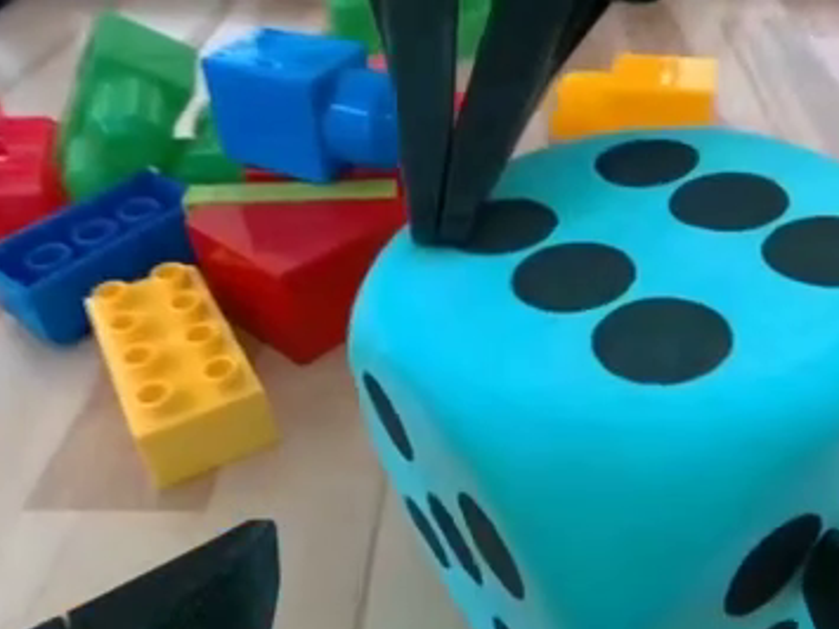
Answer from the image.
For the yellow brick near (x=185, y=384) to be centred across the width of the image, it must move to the right.
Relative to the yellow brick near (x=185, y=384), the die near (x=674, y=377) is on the right in the image.
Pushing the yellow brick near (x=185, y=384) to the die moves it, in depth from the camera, closer
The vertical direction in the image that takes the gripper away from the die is down.
